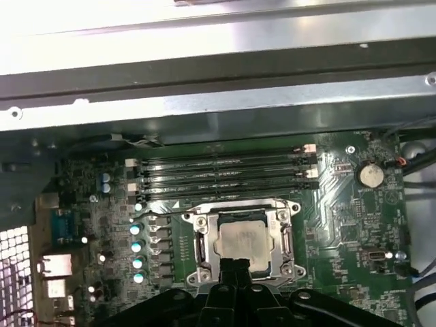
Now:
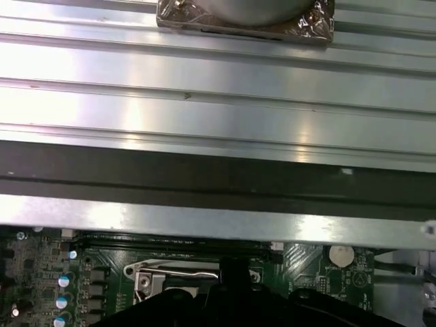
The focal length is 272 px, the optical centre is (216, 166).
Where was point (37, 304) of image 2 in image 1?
[116, 252]
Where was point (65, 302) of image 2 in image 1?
[139, 247]
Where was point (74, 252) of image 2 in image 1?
[139, 204]
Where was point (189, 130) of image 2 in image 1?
hidden
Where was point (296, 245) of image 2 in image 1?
[330, 174]
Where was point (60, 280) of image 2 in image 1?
[131, 229]
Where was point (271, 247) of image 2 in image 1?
[307, 176]
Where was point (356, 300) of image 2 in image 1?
[390, 215]
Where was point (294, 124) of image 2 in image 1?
hidden
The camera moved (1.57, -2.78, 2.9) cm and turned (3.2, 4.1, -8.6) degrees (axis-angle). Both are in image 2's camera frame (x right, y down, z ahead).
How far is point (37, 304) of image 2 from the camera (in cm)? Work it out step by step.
Same point in image 1: (116, 252)
Lens distortion: small
Without the rotation = (116, 252) rotated by (-3.2, -4.1, 8.6) degrees = (78, 254)
Parallax in y = 254 − 304 = -50 px
Pixels from centre = 254 − 166 = 88 px
Depth = (focal length × move down − pixels from centre × move ahead) ÷ parallax = (272 × (-2.78) − 88 × 2.9) ÷ (-50) = (-756.16 − 255.2) ÷ (-50) = -1011.36 ÷ (-50) = 20.2 cm
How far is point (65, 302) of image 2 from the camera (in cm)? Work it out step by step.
Same point in image 1: (139, 247)
Lens distortion: small
Without the rotation = (139, 247) rotated by (-3.2, -4.1, 8.6) degrees = (103, 251)
Parallax in y = 251 − 302 = -51 px
Pixels from centre = 251 − 166 = 85 px
Depth = (focal length × move down − pixels from centre × move ahead) ÷ parallax = (272 × (-2.78) − 85 × 2.9) ÷ (-51) = (-756.16 − 246.5) ÷ (-51) = -1002.66 ÷ (-51) = 19.7 cm
